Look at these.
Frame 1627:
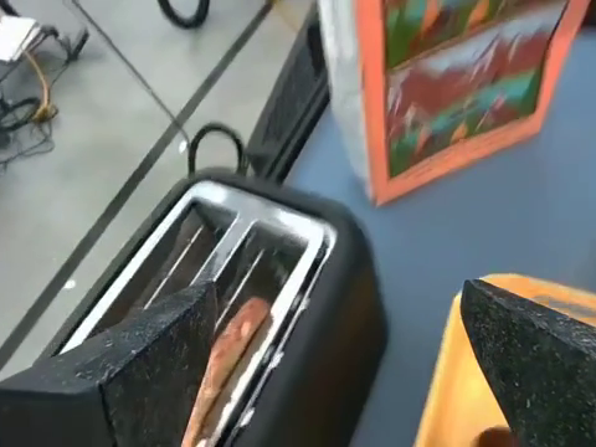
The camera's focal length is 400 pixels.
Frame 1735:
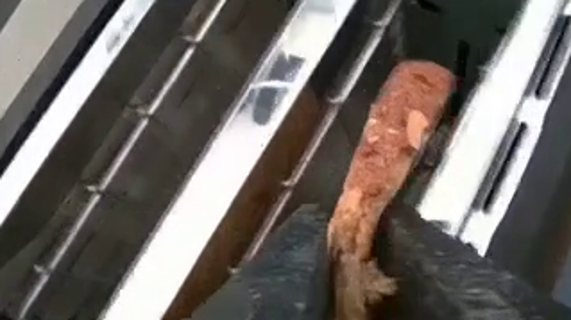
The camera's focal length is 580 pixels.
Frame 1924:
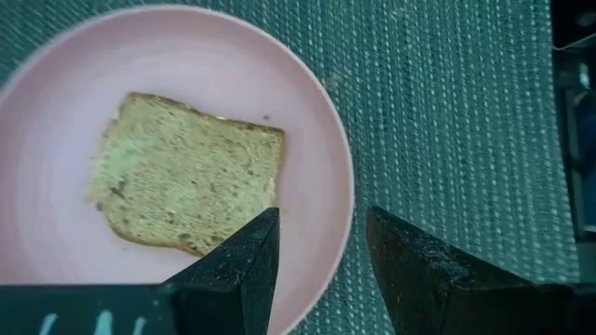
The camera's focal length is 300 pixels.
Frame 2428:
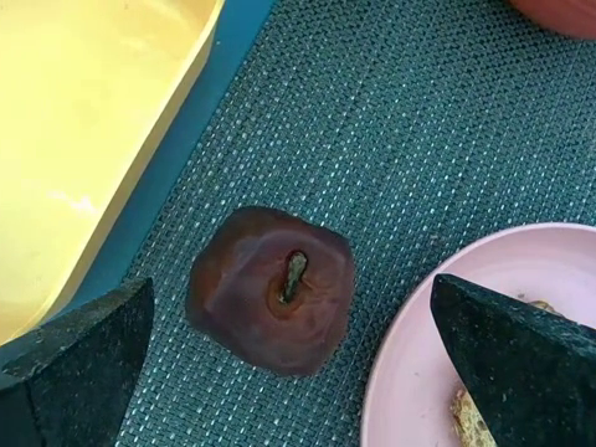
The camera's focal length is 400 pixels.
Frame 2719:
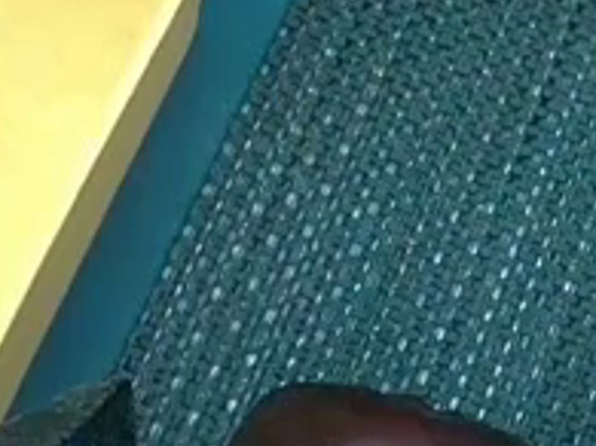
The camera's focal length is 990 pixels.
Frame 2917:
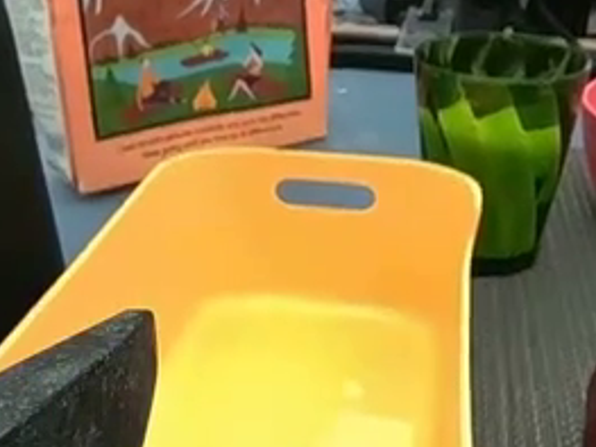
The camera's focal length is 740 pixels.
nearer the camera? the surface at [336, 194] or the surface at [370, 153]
The surface at [336, 194]
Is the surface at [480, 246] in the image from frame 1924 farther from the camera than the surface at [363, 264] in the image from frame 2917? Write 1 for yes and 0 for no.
0
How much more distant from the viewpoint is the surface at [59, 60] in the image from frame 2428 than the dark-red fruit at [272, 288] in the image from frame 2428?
6.3 centimetres
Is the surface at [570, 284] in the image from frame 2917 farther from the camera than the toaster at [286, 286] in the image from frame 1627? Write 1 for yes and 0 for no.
1
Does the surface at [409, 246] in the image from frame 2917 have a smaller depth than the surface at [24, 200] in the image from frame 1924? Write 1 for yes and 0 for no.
0
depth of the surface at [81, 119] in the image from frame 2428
19.4 centimetres
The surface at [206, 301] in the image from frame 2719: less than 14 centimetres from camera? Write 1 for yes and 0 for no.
0
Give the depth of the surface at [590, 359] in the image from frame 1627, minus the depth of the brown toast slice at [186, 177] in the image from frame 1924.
-12.1 centimetres
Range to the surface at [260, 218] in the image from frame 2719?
22.5 centimetres
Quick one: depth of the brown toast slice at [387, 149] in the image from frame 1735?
10.9 centimetres
